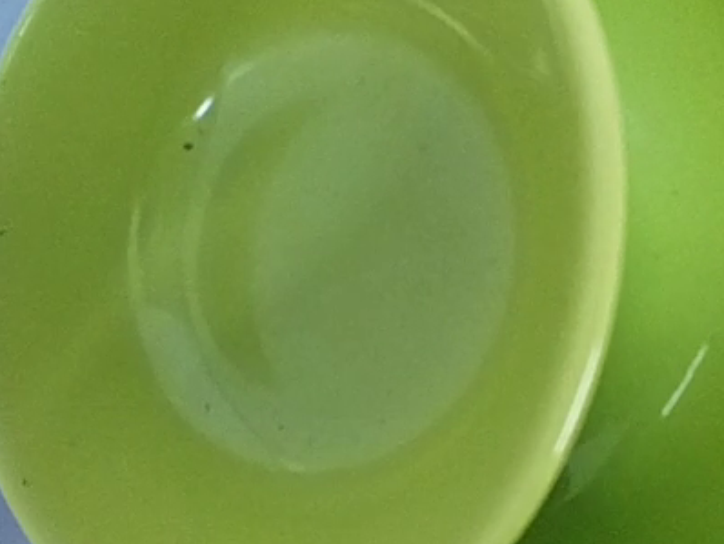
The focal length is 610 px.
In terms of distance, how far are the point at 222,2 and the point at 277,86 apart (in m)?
0.019

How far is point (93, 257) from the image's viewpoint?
0.115 m

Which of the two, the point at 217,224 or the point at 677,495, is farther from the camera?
the point at 217,224

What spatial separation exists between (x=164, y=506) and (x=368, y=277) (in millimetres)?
52

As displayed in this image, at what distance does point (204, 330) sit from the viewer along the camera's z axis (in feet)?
0.382

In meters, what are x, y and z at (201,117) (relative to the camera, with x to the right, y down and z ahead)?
(-0.033, -0.031, 0.119)

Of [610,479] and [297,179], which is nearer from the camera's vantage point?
[610,479]

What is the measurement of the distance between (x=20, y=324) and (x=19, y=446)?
0.024 m

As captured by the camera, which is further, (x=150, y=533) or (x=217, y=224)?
(x=217, y=224)

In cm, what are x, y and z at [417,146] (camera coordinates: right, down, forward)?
(0.9, -2.1, 10.1)

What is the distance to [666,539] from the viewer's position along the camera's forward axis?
0.074 m

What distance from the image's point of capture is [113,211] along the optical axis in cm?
11.8

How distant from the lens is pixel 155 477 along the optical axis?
99 mm

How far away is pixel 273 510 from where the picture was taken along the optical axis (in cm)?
9.3

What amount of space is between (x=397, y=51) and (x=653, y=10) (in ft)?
0.142

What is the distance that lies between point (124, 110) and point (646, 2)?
0.315 ft

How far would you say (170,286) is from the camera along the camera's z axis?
4.71 inches

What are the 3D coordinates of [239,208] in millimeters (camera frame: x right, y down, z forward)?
(-24, -12, 117)

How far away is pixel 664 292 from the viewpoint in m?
0.082

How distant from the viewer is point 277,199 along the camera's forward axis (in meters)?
0.114
